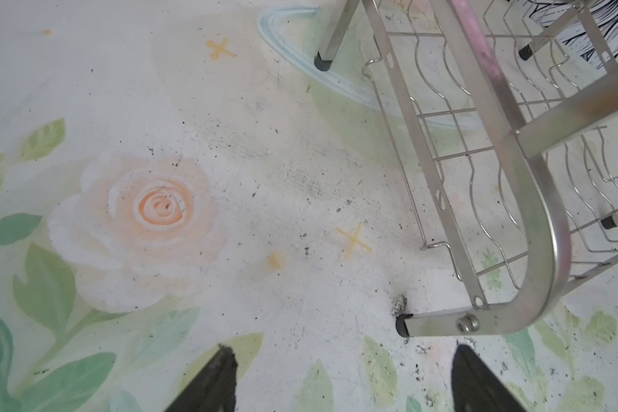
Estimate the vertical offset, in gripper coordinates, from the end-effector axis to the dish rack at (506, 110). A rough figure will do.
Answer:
up 53mm
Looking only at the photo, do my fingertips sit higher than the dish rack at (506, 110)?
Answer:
no
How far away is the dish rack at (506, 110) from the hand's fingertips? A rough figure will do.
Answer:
110mm
